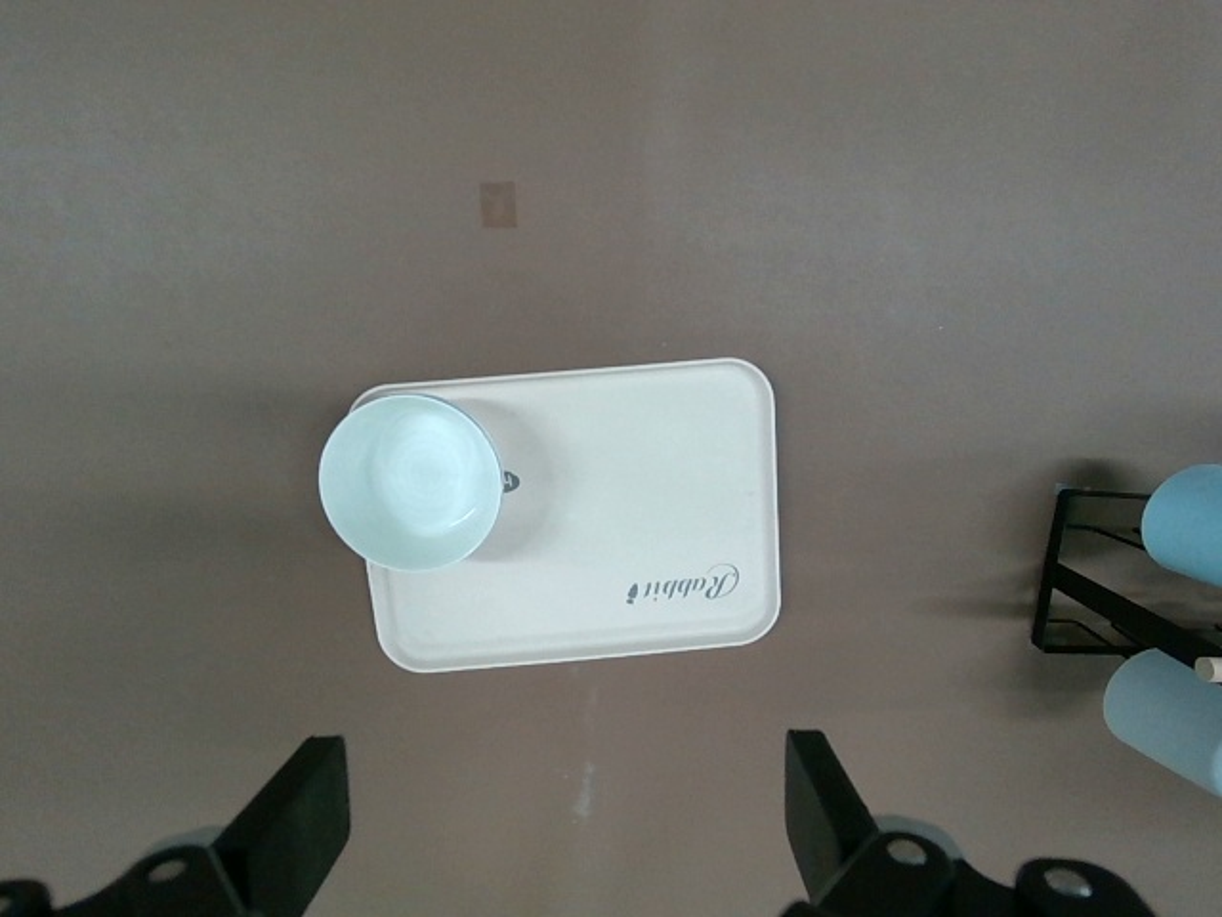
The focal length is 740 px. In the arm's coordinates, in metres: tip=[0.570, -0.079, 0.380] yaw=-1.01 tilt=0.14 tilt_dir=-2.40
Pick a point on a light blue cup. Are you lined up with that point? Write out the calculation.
Light blue cup: pixel (413, 478)
Where the gripper would land: (589, 433)
Gap right in the picture ≈ -0.125 m
Gap up in the picture ≈ -0.026 m
Picture right, in the arm's axes = (cos(yaw), sin(yaw)) = (cos(-1.01), sin(-1.01)) = (0.532, -0.847)
Picture up, in the arm's axes = (-sin(yaw), cos(yaw)) = (0.847, 0.532)
Move = gap right × picture right + gap up × picture up = -0.125 × (0.532, -0.847) + (-0.026) × (0.847, 0.532) = (-0.089, 0.092) m
New position = tip + move = (0.570, -0.079) + (-0.089, 0.092) = (0.481, 0.013) m
Length of the move = √((-0.089)² + 0.092²) = 0.128 m
Lined up (within 0.02 m)? 0.128 ≥ 0.02, so no
